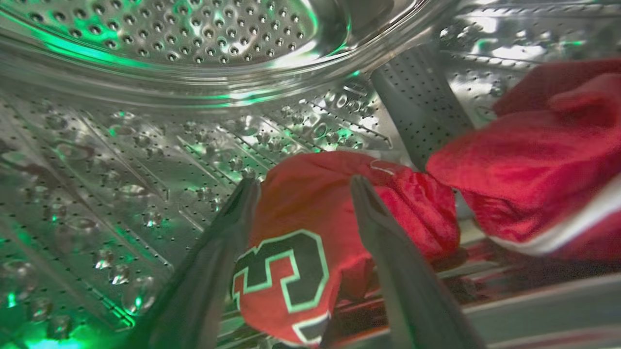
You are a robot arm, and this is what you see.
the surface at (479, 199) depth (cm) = 15.9
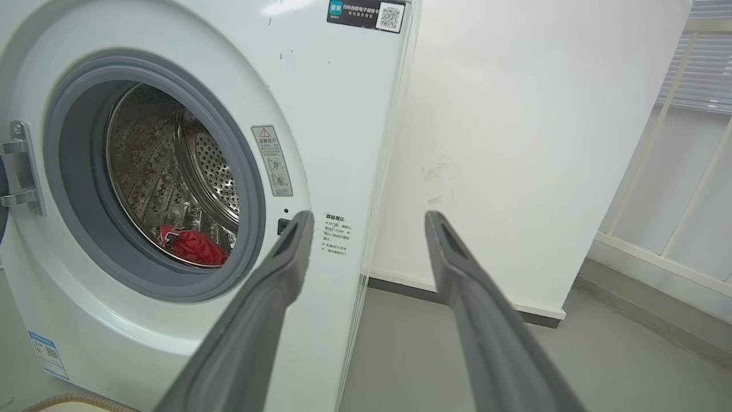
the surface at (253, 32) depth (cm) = 26.6
